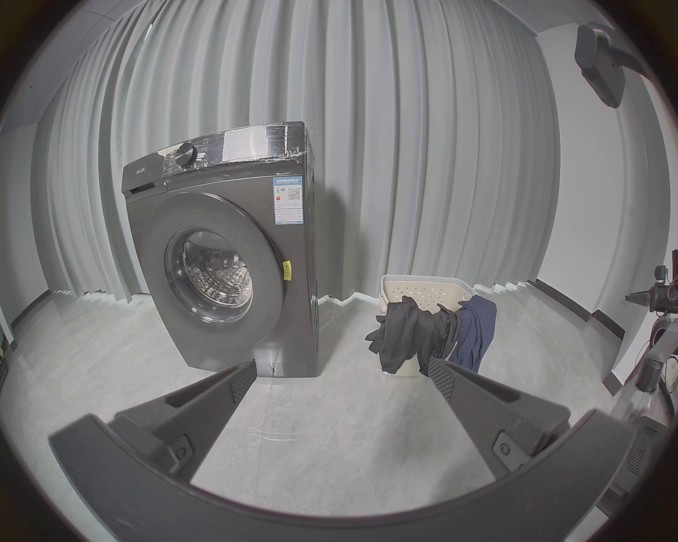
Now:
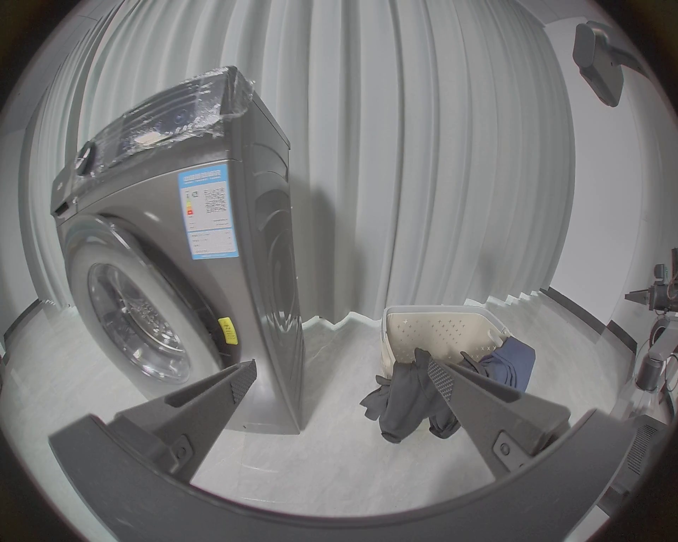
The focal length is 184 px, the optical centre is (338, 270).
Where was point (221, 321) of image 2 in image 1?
[284, 263]
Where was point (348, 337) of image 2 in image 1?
[353, 311]
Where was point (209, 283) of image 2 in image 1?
[282, 239]
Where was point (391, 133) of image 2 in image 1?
[388, 147]
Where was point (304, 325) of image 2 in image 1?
[319, 301]
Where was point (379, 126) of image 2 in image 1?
[380, 141]
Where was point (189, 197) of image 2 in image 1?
[278, 190]
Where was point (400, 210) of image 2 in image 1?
[396, 207]
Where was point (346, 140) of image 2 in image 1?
[354, 152]
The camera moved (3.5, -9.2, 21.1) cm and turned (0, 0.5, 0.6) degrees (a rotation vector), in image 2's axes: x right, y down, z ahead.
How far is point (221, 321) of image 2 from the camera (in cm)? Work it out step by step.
Match in image 1: (284, 263)
Lens distortion: too large to triangulate
Estimated depth ≈ 24.3 cm
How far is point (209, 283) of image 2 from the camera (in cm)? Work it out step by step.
Match in image 1: (282, 239)
Lens distortion: too large to triangulate
Estimated depth ≈ 21.8 cm
